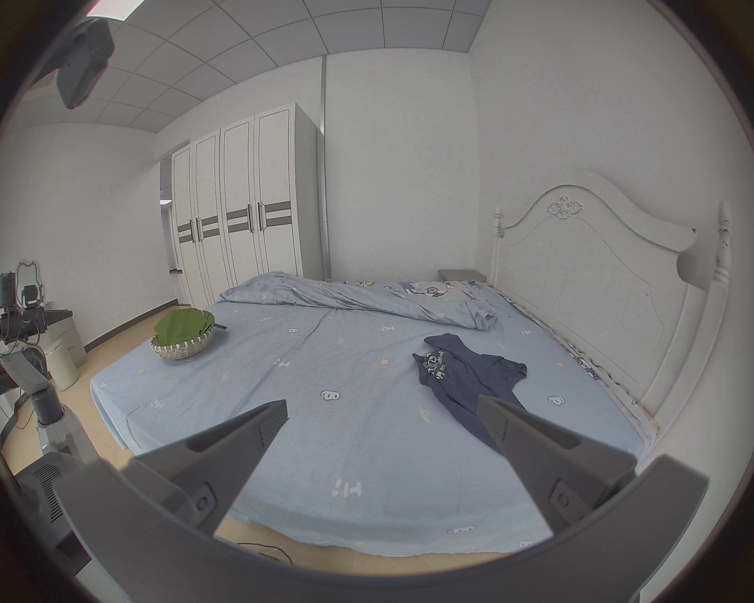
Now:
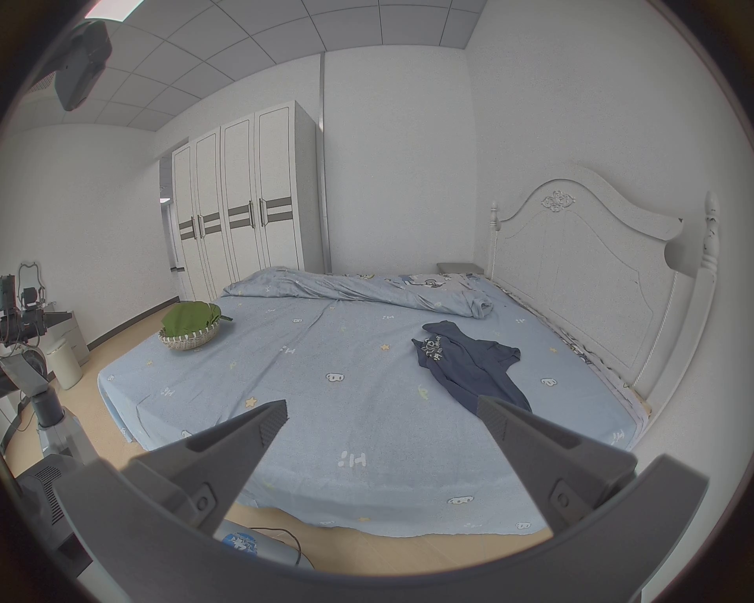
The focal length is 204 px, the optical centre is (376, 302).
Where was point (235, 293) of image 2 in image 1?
[231, 299]
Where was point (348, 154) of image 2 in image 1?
[349, 158]
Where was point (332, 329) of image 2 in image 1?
[328, 341]
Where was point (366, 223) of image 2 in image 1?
[367, 228]
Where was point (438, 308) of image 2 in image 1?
[440, 319]
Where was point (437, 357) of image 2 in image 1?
[440, 375]
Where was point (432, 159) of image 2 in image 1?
[435, 164]
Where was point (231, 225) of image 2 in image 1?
[229, 229]
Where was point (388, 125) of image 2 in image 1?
[389, 129]
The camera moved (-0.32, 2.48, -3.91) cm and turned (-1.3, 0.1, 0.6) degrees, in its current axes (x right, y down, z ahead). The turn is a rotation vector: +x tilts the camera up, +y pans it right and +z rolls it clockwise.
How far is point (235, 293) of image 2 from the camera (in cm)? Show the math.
Same point in image 1: (231, 299)
Lens distortion: too large to triangulate
Depth by eye: about 124.4 cm
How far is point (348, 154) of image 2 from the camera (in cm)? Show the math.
Same point in image 1: (349, 158)
Lens distortion: too large to triangulate
Depth by eye: about 174.4 cm
